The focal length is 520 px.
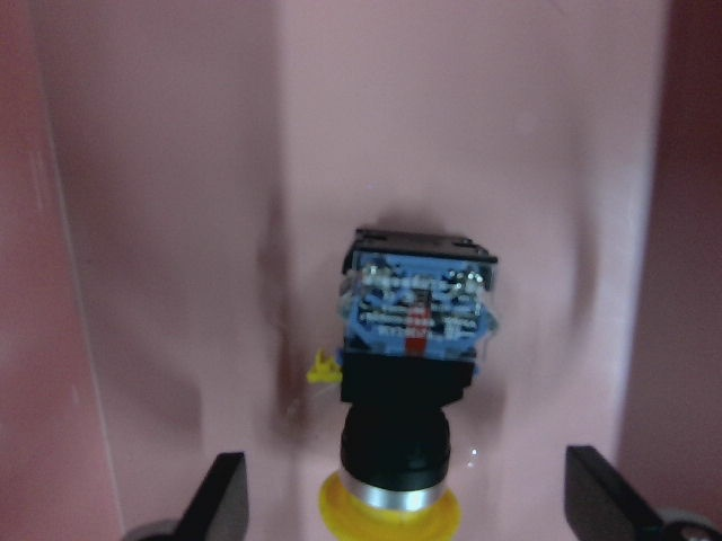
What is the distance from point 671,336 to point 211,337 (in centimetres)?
13.3

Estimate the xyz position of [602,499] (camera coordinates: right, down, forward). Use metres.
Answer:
(0.056, 0.053, 0.122)

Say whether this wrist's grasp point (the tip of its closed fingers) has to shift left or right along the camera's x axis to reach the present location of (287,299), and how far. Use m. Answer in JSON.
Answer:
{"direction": "left", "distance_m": 0.033}

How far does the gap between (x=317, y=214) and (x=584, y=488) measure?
0.099 meters

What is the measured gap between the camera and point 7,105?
0.389 ft

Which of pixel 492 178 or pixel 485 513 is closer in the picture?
pixel 492 178

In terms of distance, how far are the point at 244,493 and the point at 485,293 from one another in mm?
85

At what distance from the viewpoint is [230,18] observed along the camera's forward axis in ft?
0.412

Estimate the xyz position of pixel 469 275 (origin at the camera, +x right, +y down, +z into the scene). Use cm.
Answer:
(2.5, 0.1, 12.0)

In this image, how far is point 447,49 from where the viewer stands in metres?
0.129

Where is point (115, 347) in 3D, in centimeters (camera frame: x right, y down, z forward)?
(-7.0, 2.1, 14.8)

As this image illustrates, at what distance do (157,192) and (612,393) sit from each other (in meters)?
0.142

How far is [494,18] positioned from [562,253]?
0.064 m

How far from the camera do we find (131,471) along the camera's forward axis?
159 mm

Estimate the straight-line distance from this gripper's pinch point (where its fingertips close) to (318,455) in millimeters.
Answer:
26

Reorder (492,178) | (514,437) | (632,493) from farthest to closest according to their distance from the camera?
(514,437)
(492,178)
(632,493)

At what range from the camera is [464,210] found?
141 mm

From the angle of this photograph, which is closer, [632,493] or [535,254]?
[632,493]

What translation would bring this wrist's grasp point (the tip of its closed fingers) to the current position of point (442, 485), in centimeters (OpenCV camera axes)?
(0.8, -0.4, -2.8)

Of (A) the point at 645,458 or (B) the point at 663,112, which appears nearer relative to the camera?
(B) the point at 663,112

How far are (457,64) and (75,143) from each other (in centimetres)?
9.8

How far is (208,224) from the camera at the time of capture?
0.456 ft

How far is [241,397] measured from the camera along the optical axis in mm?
154

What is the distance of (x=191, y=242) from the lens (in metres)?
0.140

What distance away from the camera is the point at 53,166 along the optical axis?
0.433 feet

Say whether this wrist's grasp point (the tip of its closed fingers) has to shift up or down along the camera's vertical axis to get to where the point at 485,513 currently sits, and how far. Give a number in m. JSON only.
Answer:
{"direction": "down", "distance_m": 0.021}

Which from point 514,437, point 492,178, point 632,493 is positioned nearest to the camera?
point 632,493
